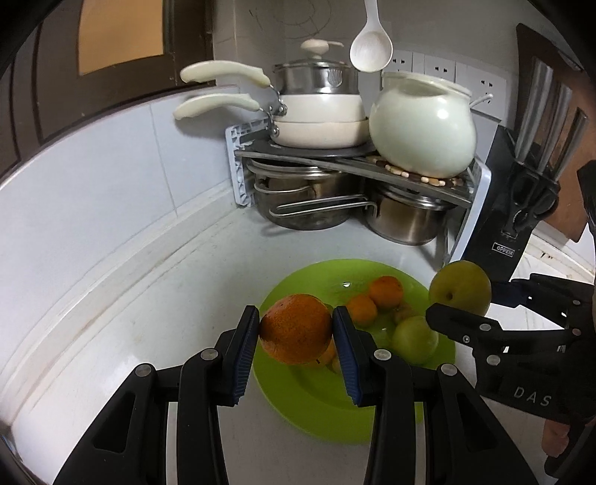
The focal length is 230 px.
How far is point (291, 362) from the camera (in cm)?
10.8
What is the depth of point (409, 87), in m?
0.183
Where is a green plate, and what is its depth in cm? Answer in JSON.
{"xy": [317, 403], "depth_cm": 16.9}
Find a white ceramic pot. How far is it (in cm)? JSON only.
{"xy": [423, 127], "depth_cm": 19.6}
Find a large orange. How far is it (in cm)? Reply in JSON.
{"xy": [296, 328], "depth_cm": 10.5}
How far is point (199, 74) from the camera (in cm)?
21.4
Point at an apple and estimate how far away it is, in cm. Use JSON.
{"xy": [460, 287], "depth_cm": 11.5}
